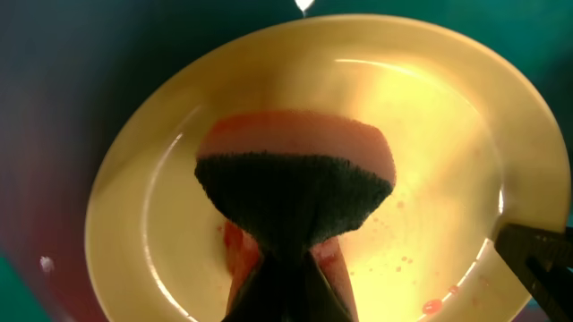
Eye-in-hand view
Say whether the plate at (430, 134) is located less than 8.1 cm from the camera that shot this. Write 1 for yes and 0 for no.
0
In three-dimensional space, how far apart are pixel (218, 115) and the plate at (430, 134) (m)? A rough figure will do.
I'd say 0.08 m.
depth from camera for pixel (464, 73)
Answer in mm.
103 mm.
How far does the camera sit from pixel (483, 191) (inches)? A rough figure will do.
The depth is 5 in.
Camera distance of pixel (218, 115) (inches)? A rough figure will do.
It's roughly 4 in from the lens.
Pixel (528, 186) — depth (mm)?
That's 126 mm.
